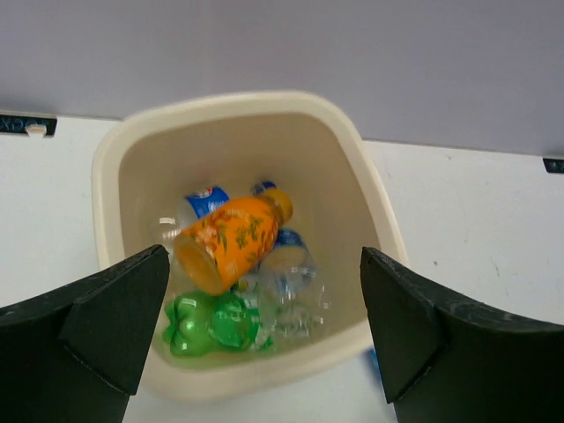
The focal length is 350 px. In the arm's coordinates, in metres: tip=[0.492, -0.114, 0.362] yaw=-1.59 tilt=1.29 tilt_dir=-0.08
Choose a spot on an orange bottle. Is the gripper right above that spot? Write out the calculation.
Orange bottle: pixel (227, 241)
Spot straight below the gripper: (228, 312)
Gap right in the image ≈ -0.008 m
Gap up in the image ≈ 0.048 m
Image right, in the arm's axes = (cos(yaw), sin(yaw)) = (cos(-1.59), sin(-1.59)) = (-0.019, -1.000)
Image up, in the arm's axes = (-sin(yaw), cos(yaw)) = (1.000, -0.019)
Move = gap right × image right + gap up × image up = -0.008 × (-0.019, -1.000) + 0.048 × (1.000, -0.019) = (0.048, 0.007) m
New position = tip + move = (0.492, -0.114) + (0.048, 0.007) = (0.540, -0.107) m
Distance to move = √(0.048² + 0.007²) = 0.049 m
Lined up (within 0.02 m)? 0.049 ≥ 0.02, so no
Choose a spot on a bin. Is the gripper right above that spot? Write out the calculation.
Bin: pixel (291, 138)
Spot straight below the gripper: (228, 312)
Gap right in the image ≈ 0.040 m
Gap up in the image ≈ 0.137 m
Image right, in the arm's axes = (cos(yaw), sin(yaw)) = (cos(-1.59), sin(-1.59)) = (-0.019, -1.000)
Image up, in the arm's axes = (-sin(yaw), cos(yaw)) = (1.000, -0.019)
Move = gap right × image right + gap up × image up = 0.040 × (-0.019, -1.000) + 0.137 × (1.000, -0.019) = (0.136, -0.043) m
New position = tip + move = (0.492, -0.114) + (0.136, -0.043) = (0.628, -0.157) m
Distance to move = √(0.136² + (-0.043)²) = 0.143 m
Lined up (within 0.02 m)? 0.143 ≥ 0.02, so no
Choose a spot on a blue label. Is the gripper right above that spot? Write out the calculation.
Blue label: pixel (206, 200)
Spot straight below the gripper: (228, 312)
Gap right in the image ≈ -0.028 m
Gap up in the image ≈ 0.104 m
Image right, in the arm's axes = (cos(yaw), sin(yaw)) = (cos(-1.59), sin(-1.59)) = (-0.019, -1.000)
Image up, in the arm's axes = (-sin(yaw), cos(yaw)) = (1.000, -0.019)
Move = gap right × image right + gap up × image up = -0.028 × (-0.019, -1.000) + 0.104 × (1.000, -0.019) = (0.105, 0.026) m
New position = tip + move = (0.492, -0.114) + (0.105, 0.026) = (0.597, -0.088) m
Distance to move = √(0.105² + 0.026²) = 0.108 m
Lined up (within 0.02 m)? 0.108 ≥ 0.02, so no
